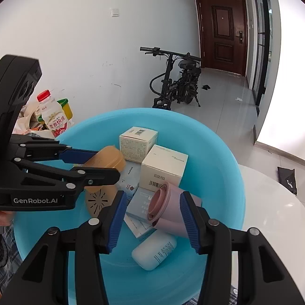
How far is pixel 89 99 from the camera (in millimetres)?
911

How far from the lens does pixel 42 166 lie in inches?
3.61

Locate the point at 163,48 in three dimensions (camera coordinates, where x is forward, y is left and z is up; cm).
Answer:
(149.8, -13.8, 133.8)

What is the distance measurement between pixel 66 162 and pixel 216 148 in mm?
188

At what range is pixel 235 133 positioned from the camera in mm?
1398

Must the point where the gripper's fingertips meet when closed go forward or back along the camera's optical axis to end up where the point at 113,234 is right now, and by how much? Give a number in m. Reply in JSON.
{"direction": "back", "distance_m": 0.059}

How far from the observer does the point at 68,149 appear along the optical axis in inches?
6.00

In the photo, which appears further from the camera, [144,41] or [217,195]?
[144,41]

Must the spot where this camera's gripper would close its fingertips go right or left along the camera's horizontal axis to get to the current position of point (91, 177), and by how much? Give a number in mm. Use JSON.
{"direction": "left", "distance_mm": 56}

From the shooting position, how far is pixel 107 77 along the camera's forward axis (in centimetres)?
97.9

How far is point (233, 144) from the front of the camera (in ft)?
4.226

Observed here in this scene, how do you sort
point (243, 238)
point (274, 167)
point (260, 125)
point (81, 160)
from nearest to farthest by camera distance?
point (243, 238)
point (81, 160)
point (274, 167)
point (260, 125)

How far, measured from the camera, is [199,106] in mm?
1828

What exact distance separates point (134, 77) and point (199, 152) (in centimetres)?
130.9

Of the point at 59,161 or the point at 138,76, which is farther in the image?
the point at 138,76

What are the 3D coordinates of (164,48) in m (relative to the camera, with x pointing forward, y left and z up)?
(1.514, -0.155, 1.362)

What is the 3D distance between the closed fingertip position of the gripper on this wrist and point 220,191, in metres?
0.075

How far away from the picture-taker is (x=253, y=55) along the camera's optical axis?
1.732 metres

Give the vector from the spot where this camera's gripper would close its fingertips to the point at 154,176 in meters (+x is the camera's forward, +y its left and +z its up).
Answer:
(0.071, -0.003, 0.007)

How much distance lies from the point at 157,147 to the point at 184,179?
6.7cm

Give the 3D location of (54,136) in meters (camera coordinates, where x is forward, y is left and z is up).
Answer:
(0.356, 0.292, 0.050)

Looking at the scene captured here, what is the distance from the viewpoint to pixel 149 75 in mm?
1468

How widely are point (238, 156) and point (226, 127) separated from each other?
1.456ft

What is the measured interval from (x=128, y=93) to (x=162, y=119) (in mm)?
1161

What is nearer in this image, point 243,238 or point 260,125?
point 243,238

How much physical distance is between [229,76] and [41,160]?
12.351ft

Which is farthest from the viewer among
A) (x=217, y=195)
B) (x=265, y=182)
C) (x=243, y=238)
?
(x=265, y=182)
